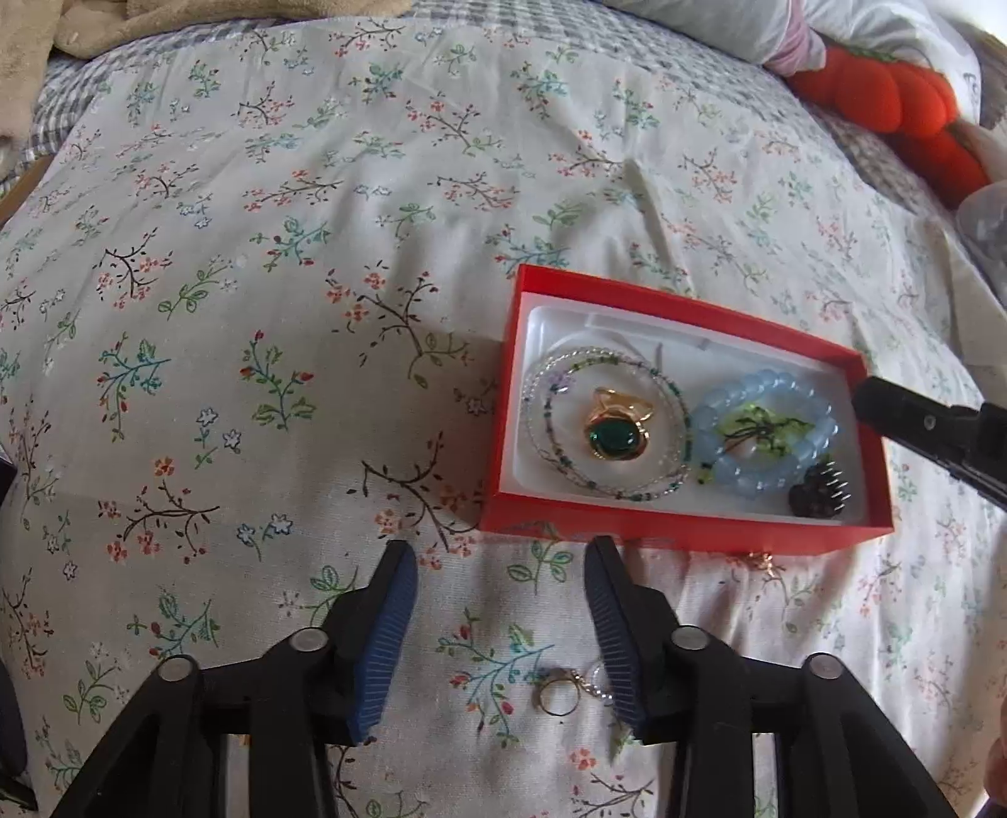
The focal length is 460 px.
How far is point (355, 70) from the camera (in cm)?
28.8
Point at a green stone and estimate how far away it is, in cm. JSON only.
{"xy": [613, 438], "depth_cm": 15.9}
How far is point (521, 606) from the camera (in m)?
0.175
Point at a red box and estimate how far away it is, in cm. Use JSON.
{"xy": [508, 512], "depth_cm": 15.2}
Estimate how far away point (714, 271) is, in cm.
26.1
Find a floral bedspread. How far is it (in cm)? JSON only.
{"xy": [260, 265], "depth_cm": 21.0}
